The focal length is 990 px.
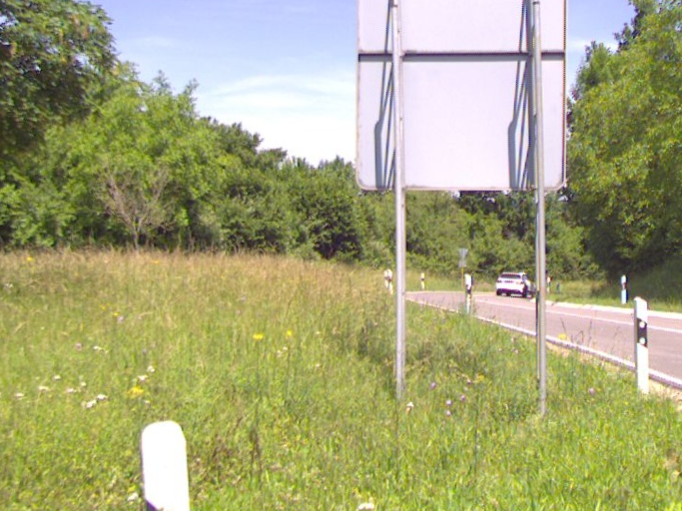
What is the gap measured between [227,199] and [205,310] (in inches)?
1573

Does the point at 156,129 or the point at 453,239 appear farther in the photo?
the point at 453,239

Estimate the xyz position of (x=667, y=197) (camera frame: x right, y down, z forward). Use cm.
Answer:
(1363, -234, 4071)

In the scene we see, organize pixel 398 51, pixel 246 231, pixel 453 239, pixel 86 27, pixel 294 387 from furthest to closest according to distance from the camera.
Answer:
pixel 453 239, pixel 246 231, pixel 86 27, pixel 398 51, pixel 294 387

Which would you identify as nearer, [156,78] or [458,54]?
[458,54]

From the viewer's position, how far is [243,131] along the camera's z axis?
69363 millimetres

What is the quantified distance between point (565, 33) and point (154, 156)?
38.8 metres

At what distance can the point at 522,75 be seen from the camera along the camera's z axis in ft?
30.7

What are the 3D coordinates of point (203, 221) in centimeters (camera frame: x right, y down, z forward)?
(-675, -166, 4940)

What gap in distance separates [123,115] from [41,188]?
20.1ft

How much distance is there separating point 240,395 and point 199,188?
37581 millimetres

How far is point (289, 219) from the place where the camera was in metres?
54.1

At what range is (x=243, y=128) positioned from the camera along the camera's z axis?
230 ft

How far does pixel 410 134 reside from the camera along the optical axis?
9.49 metres

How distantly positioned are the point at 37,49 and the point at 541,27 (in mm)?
8146

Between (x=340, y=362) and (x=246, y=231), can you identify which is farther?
(x=246, y=231)

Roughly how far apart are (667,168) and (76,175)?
25.0 m

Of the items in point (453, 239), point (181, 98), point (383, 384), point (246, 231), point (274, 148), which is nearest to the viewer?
point (383, 384)

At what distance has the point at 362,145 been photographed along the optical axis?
9568mm

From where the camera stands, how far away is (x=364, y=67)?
9.51 metres

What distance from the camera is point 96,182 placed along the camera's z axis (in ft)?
141

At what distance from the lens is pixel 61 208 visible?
150 ft

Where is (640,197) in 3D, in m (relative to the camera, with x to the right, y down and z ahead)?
(13.64, -2.54, 44.47)
